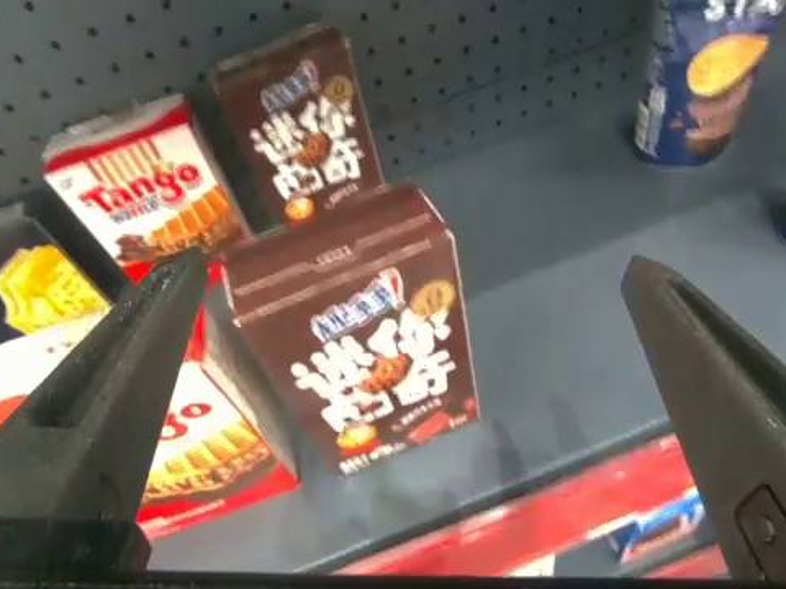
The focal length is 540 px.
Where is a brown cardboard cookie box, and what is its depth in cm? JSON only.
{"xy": [370, 334], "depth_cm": 23.5}
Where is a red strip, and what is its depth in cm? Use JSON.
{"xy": [537, 524], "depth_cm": 29.6}
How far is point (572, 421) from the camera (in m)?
0.31
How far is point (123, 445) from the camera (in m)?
0.09
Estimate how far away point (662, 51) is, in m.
0.37
